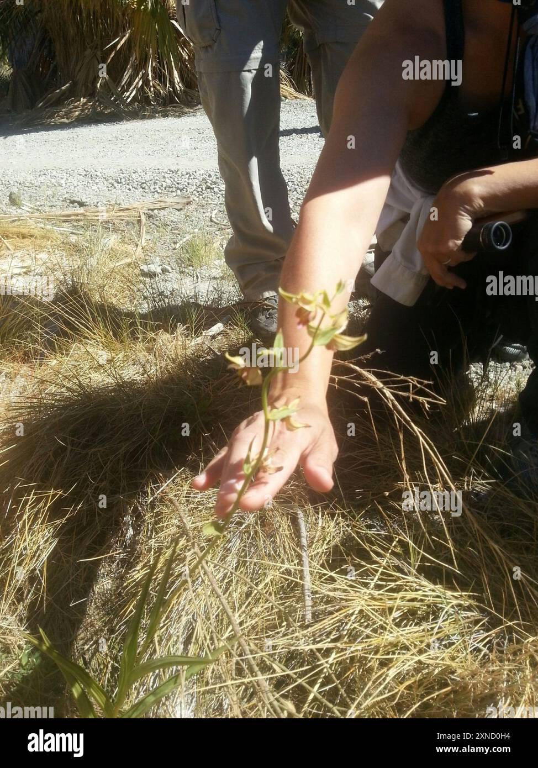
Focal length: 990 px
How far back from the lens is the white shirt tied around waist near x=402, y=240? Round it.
1.5 m
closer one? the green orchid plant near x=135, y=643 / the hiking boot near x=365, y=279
the green orchid plant
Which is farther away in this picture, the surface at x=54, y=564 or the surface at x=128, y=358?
the surface at x=128, y=358
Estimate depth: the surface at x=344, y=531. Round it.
1.4 m
